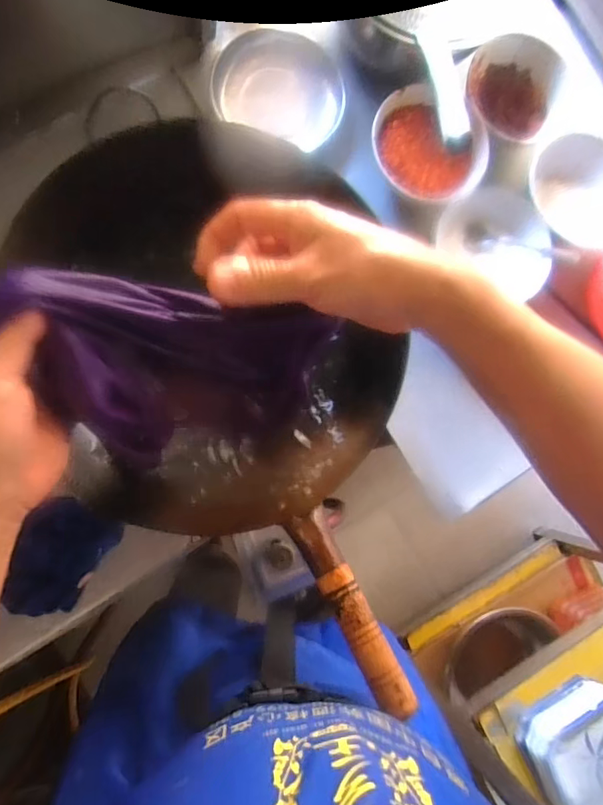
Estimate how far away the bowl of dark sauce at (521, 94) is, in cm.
70.6
